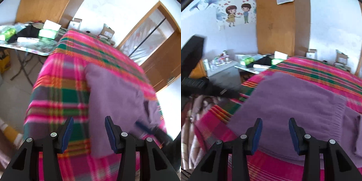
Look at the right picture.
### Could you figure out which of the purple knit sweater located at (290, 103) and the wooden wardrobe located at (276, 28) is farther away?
The wooden wardrobe

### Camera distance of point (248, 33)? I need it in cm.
127 cm

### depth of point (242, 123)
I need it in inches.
6 in

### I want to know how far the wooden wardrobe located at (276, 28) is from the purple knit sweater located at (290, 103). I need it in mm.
1279 mm

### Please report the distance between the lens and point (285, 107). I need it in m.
0.17 m

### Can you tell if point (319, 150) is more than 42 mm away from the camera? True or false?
True

